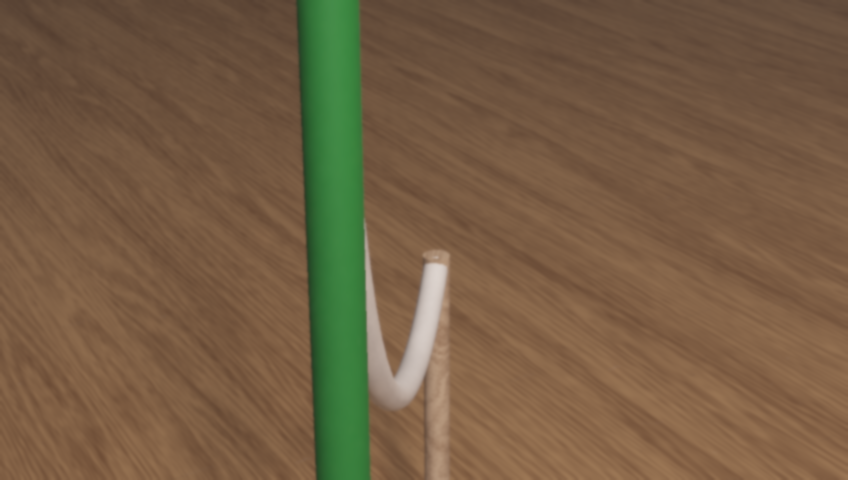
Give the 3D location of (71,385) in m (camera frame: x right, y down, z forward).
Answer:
(-0.238, 0.098, 0.988)

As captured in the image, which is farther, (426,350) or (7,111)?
(7,111)

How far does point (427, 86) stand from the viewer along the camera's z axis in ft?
5.31

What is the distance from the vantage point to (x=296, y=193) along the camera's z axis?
1318mm

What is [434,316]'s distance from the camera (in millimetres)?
688

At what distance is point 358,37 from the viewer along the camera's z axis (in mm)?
435

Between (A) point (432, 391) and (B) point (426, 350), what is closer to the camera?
(B) point (426, 350)

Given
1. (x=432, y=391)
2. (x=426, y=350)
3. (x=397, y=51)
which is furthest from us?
(x=397, y=51)

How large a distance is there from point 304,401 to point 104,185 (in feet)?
1.50

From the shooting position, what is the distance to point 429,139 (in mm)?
1453

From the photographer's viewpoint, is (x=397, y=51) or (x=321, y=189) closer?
(x=321, y=189)

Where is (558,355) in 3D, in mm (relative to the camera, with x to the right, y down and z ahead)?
(94, 81, 1023)

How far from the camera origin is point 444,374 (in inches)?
29.03

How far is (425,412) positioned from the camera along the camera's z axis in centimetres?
74.9

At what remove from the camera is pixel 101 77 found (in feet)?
5.44

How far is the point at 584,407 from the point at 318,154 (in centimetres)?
54.7

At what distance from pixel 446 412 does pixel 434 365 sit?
0.095ft

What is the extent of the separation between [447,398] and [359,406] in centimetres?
26.9

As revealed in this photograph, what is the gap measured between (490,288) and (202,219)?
28.3cm

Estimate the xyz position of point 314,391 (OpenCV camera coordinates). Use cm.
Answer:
(-3.6, 5.0, 48.0)

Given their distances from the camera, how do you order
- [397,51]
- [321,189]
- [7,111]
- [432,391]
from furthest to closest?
[397,51], [7,111], [432,391], [321,189]

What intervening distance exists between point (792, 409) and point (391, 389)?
1.536 feet

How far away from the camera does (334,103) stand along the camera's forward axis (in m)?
0.44
